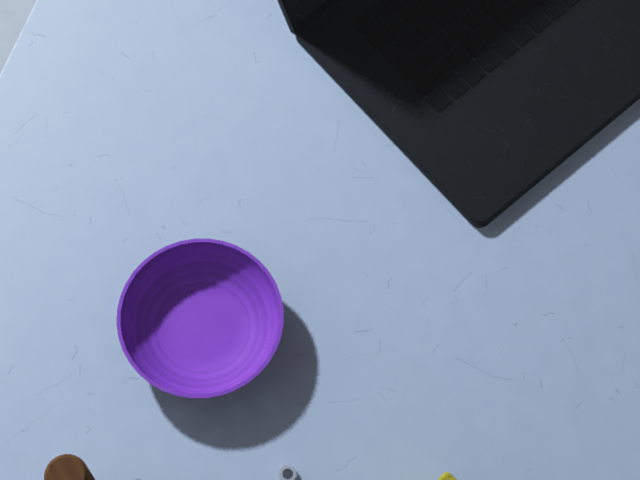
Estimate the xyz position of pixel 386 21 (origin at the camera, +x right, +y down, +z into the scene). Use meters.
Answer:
(0.057, -0.187, 1.383)

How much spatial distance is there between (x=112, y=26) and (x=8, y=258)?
0.225m

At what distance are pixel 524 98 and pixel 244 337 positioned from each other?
312 millimetres

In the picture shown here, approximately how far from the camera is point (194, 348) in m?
1.291

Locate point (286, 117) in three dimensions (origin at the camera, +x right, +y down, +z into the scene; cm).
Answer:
(-2.8, -10.4, 136.5)

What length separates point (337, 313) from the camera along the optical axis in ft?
4.284

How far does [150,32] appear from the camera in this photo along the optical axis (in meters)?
1.392

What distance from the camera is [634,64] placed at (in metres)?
1.370

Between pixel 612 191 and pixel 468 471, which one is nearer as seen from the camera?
pixel 468 471

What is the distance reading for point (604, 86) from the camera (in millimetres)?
1363

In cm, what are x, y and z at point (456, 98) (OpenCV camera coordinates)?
(11.5, -11.9, 135.8)

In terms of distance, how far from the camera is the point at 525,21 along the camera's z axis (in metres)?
1.383

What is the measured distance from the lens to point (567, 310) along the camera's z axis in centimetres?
130.7

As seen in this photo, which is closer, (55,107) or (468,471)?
(468,471)

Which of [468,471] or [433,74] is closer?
[468,471]

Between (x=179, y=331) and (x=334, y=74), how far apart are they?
25.7 cm

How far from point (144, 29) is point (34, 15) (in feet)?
0.317

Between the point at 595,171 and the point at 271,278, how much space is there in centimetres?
29.1

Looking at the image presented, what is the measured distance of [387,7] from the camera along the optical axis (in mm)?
1386

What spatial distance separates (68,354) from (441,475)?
12.32 inches

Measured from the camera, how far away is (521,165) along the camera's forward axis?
4.389 ft
